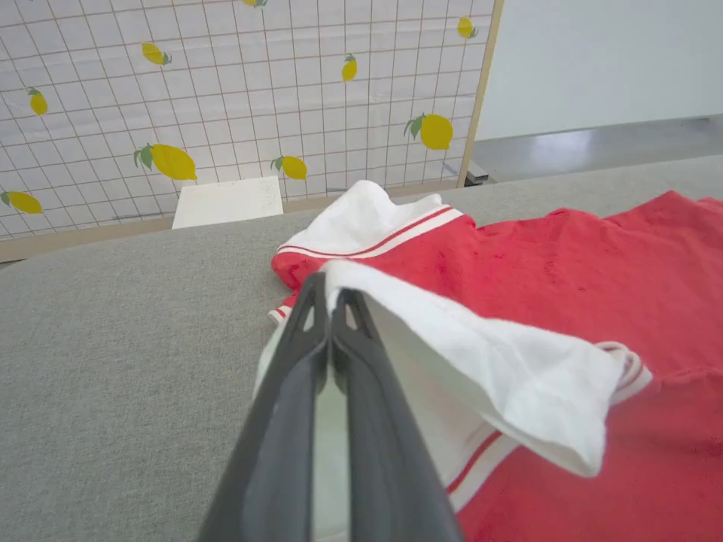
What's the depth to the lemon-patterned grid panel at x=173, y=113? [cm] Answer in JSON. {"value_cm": 66.7}
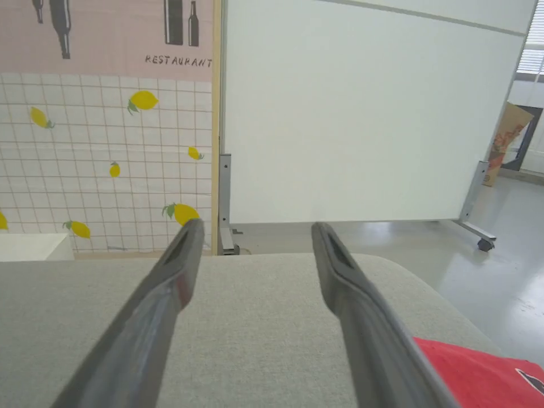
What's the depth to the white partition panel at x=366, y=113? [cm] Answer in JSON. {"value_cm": 107.6}
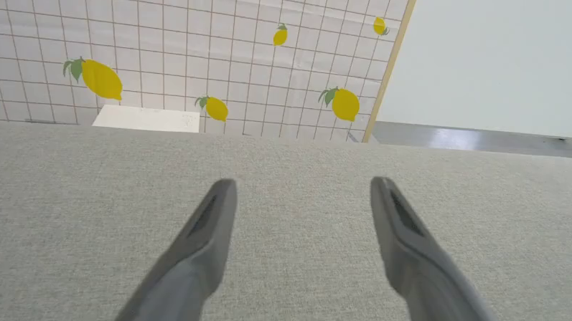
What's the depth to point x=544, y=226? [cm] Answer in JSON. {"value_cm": 32.1}
